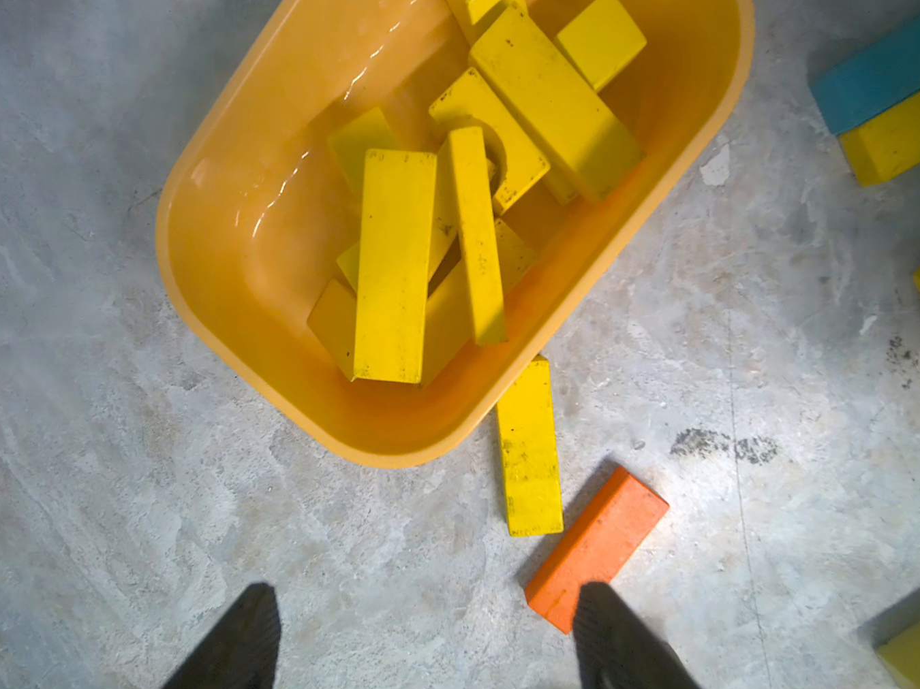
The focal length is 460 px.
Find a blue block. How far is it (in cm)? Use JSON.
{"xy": [867, 74], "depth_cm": 22.0}
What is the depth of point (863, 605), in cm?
25.7
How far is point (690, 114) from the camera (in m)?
0.194
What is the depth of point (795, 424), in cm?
25.0
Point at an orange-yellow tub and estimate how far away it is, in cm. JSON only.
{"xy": [362, 43], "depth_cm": 23.2}
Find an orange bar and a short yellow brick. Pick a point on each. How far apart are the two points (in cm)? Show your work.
Orange bar: pixel (617, 520), depth ~ 24.6 cm
Short yellow brick: pixel (526, 423), depth ~ 24.5 cm
Difference in the image plane ~ 6.9 cm
Depth difference = 24.6 - 24.5 = 0.1 cm
Distance = sqrt(difference in the image plane**2 + depth difference**2) = sqrt(6.9**2 + 0.1**2) = 6.9 cm
